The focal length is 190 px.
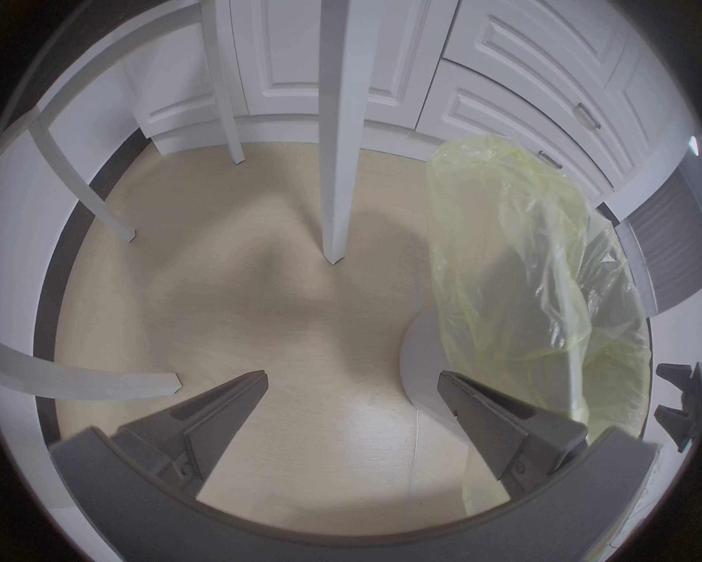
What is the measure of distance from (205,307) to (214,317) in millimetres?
24

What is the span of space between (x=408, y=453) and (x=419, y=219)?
40.9cm

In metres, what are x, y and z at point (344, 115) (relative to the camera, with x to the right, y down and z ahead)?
(-0.004, -0.111, 0.102)

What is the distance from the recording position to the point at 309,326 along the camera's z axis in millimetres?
264

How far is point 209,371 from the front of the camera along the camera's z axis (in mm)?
221

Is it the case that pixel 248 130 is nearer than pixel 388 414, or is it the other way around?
pixel 388 414

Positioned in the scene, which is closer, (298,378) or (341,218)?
(341,218)

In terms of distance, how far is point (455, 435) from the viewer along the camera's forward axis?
221mm

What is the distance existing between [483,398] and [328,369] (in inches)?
8.58

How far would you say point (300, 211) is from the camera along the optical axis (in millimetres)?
339

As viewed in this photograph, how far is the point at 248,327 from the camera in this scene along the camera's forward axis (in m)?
0.253

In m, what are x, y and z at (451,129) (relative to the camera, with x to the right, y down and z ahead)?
(0.240, -0.360, 0.339)

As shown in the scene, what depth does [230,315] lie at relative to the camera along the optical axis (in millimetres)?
255

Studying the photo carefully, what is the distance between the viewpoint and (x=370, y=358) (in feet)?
0.844

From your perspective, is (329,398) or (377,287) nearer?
(329,398)

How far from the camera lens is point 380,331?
0.273 metres

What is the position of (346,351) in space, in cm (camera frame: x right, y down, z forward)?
(-0.5, 9.8, 25.7)

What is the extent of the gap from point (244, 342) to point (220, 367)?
5.3 cm

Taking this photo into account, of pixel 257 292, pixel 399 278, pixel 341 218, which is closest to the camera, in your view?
pixel 341 218

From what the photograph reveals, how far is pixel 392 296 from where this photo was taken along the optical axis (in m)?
0.296

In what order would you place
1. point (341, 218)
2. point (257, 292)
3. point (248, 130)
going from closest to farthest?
point (341, 218)
point (257, 292)
point (248, 130)

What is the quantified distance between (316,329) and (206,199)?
14.53 inches

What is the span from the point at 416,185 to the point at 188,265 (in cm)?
50.1
